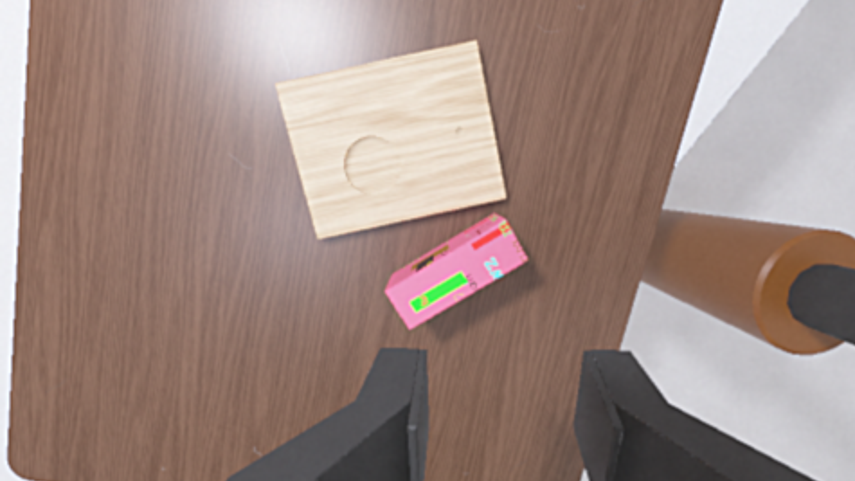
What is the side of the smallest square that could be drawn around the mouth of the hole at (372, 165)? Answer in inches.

1.4 inches

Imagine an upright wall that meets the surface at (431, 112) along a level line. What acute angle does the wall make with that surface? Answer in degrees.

90 degrees

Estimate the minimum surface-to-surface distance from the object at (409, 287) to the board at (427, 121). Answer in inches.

0.4 inches

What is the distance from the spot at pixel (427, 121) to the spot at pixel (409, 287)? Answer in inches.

4.1 inches

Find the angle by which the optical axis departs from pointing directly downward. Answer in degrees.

7 degrees

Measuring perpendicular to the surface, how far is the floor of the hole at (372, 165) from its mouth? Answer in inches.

0.2 inches

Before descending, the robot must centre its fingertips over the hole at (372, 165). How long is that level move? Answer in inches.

3.2 inches

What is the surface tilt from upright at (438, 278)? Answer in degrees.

90 degrees

